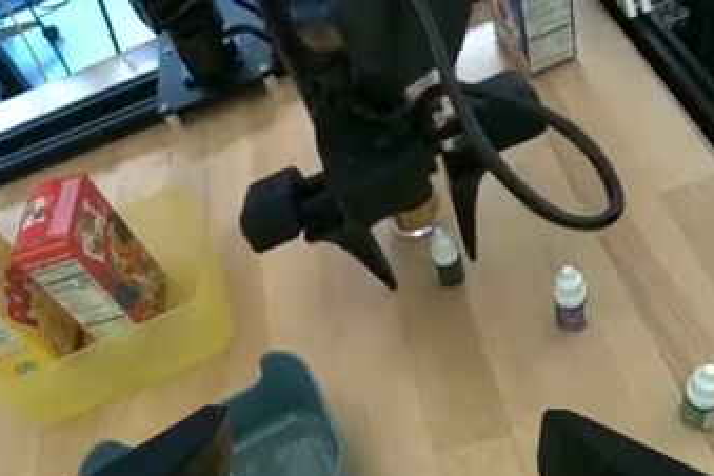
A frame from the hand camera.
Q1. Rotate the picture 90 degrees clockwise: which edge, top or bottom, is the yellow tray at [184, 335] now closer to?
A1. top

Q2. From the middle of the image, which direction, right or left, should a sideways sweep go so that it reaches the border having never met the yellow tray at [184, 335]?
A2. right

